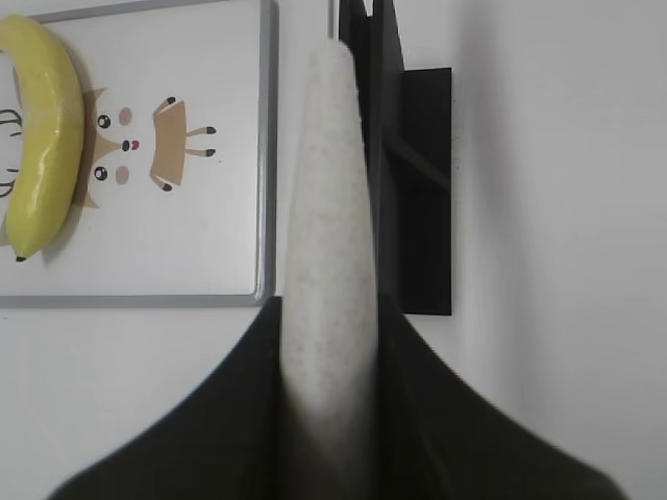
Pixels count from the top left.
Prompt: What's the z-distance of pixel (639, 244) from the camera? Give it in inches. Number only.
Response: 11.6

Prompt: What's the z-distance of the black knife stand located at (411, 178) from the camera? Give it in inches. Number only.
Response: 10.8

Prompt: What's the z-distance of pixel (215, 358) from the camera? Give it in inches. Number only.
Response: 13.3

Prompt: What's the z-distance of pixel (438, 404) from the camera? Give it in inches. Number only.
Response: 3.0

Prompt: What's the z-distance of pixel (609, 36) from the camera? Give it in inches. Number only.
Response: 12.2

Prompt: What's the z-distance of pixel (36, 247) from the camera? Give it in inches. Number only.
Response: 13.6

